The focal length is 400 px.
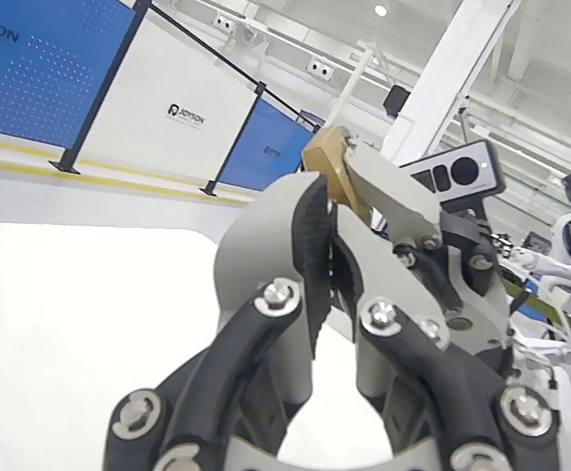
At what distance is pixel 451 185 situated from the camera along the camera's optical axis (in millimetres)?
245

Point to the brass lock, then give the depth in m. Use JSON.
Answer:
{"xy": [329, 160], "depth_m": 0.162}

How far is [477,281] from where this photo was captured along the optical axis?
0.214 m

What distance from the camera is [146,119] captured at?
2.916 metres

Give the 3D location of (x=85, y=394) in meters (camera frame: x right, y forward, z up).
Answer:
(-0.168, 0.363, -0.134)

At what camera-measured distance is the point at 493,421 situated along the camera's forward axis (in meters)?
0.077

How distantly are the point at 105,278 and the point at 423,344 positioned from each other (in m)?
0.516

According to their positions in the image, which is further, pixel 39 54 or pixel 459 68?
pixel 459 68

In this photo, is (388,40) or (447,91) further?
(388,40)

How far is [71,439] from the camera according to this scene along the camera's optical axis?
31.9 centimetres

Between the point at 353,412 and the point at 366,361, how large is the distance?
1.525ft

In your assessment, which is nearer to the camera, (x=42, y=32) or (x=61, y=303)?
(x=61, y=303)

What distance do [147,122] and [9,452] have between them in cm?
292.2

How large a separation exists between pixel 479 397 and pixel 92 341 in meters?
0.420

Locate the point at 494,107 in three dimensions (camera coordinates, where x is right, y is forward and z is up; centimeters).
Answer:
(351.6, 614.7, 217.7)

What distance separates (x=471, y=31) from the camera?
406.4 cm

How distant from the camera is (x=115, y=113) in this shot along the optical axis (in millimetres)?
2700

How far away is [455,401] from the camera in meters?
0.078
